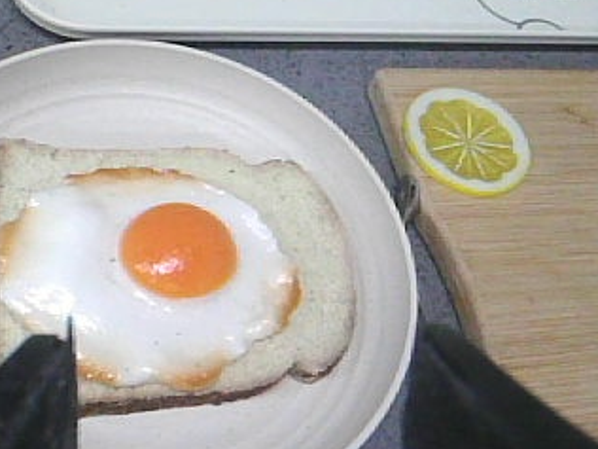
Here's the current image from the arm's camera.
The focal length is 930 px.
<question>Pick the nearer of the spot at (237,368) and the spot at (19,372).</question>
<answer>spot at (19,372)</answer>
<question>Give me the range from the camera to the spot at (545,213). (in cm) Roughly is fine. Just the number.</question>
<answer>41</answer>
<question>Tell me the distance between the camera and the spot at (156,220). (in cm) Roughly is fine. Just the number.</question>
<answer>33</answer>
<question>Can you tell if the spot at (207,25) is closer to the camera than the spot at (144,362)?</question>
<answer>No.</answer>
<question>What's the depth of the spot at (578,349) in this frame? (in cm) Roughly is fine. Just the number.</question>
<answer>37</answer>
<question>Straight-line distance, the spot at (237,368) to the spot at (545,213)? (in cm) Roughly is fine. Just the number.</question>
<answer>16</answer>
